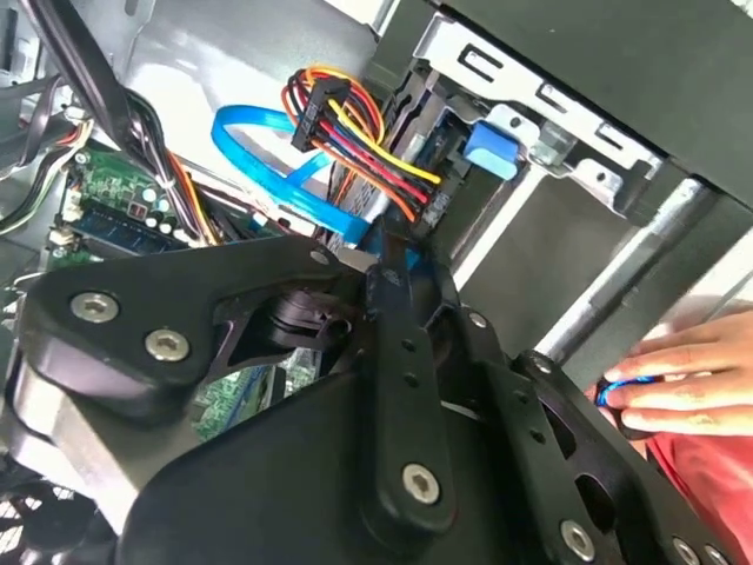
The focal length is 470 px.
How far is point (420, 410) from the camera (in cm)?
7.6
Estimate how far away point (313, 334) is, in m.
0.11
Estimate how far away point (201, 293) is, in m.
0.08
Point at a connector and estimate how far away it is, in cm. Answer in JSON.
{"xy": [327, 88], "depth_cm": 14.0}
